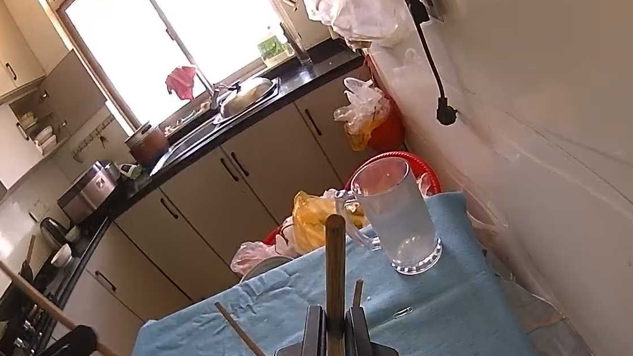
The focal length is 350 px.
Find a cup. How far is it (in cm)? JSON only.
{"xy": [391, 193], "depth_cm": 41.0}
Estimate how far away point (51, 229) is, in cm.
150.4
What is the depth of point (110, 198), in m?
1.603
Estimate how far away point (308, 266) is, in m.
0.610
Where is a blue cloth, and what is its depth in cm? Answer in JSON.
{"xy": [457, 336], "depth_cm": 38.4}
